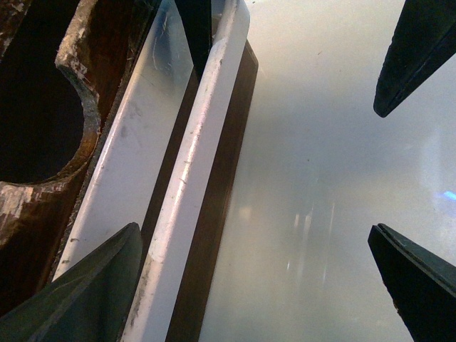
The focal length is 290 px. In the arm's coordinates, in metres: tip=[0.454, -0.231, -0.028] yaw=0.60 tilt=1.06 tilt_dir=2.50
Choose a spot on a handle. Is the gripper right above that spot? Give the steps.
Handle: pixel (192, 157)
Where the gripper would land: (329, 277)
Error right in the picture ≈ -0.015 m
Error up in the picture ≈ 0.025 m
Picture right, in the arm's axes = (cos(yaw), sin(yaw)) = (cos(0.60), sin(0.60)) = (0.825, 0.565)
Picture up, in the arm's axes = (-sin(yaw), cos(yaw)) = (-0.565, 0.825)
Move = error right × picture right + error up × picture up = -0.015 × (0.825, 0.565) + 0.025 × (-0.565, 0.825) = (-0.026, 0.012) m
Target = tip + move = (0.454, -0.231) + (-0.026, 0.012) = (0.428, -0.219) m
Distance to move = √((-0.026)² + 0.012²) = 0.029 m
Lined up (within 0.02 m)? 0.029 ≥ 0.02, so no
